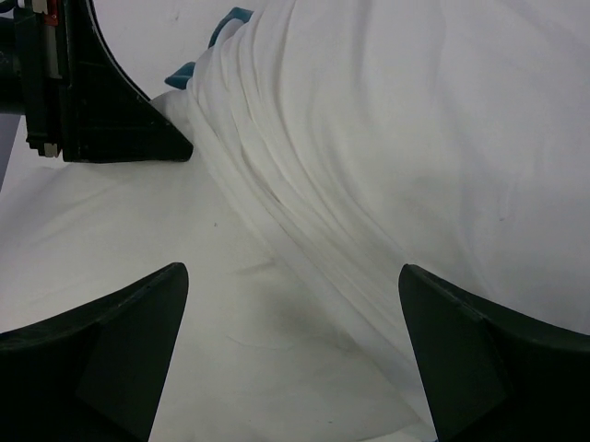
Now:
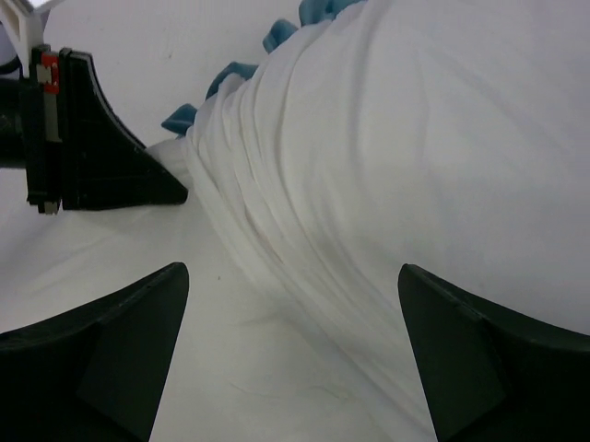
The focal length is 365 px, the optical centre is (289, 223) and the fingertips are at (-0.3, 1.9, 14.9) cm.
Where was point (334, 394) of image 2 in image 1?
[335, 345]
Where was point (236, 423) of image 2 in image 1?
[233, 377]
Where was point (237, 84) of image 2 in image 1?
[237, 27]
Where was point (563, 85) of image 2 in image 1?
out of view
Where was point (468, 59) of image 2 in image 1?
out of view
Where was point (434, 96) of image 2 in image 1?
[450, 14]
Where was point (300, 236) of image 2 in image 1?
[300, 174]
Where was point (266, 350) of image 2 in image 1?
[265, 301]
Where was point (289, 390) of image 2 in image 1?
[288, 342]
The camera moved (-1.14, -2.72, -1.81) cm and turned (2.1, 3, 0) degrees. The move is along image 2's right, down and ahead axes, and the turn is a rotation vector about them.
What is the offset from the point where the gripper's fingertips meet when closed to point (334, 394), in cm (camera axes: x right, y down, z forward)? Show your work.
In image 1: (335, 345)
Lens distortion: small
Corrected for the turn = (335, 345) rotated by (-2.1, -3, 0) degrees = (316, 359)
Shift in y = 359 - 394 = -35 px
Pixels from centre = 359 - 223 = 136 px
Depth = (focal length * move down - pixels from centre * move ahead) / shift = (365 * (-2.72) - 136 * (-1.81)) / (-35) = (-992.8 - (-246.16)) / (-35) = -746.64 / (-35) = 21.3 cm
Right of the camera = (x - centre x) * depth / focal length = (334 - 289) * 21.3 / 365 = 2.6 cm
Down from the camera = (y - centre y) * depth / focal length = (394 - 223) * 21.3 / 365 = 10.0 cm
From the fingertips = (right, down, depth) - fingertips = (2.6, 10.0, 21.3) - (-0.3, 1.9, 14.9) = (2.9, 8.1, 6.4) cm
Between the fingers? no
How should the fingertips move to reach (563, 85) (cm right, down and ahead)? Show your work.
In image 1: out of view, so can't triangulate
Depth: about 18.1 cm
Right of the camera: about 14.0 cm
Down from the camera: about -7.1 cm
From the fingertips = (right, down, depth) - fingertips = (14.0, -7.1, 18.1) - (-0.3, 1.9, 14.9) = (14.3, -9.0, 3.2) cm
Between the fingers? no
